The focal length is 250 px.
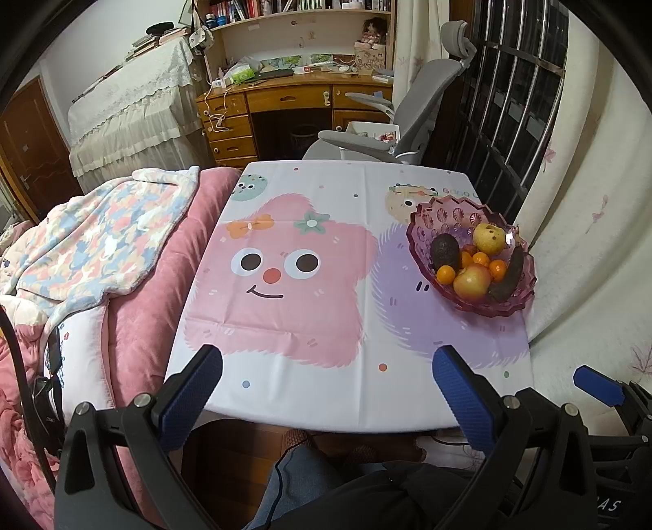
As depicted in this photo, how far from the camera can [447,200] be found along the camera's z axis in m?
0.464

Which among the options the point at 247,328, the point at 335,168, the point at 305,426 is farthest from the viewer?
the point at 335,168

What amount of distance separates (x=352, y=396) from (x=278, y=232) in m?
0.352

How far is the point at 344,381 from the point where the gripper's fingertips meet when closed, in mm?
254

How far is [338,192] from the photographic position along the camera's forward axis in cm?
58.3

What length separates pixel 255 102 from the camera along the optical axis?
3.796ft

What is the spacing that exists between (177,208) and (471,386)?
95.2 cm

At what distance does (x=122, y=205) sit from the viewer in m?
0.836

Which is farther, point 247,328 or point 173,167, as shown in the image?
point 173,167

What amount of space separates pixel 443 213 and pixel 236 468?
3.872 feet

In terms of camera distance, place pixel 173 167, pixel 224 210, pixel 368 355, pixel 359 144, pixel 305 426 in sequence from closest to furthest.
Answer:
1. pixel 305 426
2. pixel 368 355
3. pixel 224 210
4. pixel 359 144
5. pixel 173 167

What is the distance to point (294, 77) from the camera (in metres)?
1.143

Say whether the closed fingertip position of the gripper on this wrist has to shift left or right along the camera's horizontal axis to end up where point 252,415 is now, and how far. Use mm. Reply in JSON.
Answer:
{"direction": "left", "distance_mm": 109}

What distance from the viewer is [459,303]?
33.4 centimetres

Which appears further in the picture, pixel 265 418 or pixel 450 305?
pixel 450 305

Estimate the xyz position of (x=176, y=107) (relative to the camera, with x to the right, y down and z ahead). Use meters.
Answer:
(-0.922, -1.057, 1.093)

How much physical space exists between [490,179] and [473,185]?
130 mm

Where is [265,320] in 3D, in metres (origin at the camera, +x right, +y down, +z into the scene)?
(-0.100, 0.074, 0.412)

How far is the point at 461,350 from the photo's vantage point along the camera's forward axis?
0.363 m

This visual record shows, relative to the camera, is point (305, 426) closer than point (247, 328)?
Yes

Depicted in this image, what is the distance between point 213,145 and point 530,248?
5.756ft

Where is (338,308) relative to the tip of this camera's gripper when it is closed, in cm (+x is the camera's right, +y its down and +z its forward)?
(2.3, 1.8, 28.9)

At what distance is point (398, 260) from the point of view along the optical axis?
0.467m

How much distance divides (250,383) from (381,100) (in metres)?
1.306

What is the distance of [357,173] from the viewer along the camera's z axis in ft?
2.055

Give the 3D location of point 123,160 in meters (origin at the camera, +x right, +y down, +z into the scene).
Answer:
(-1.514, -0.876, 1.281)

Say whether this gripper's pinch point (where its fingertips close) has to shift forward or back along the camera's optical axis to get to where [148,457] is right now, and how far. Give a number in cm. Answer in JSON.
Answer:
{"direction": "back", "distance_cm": 8.7}
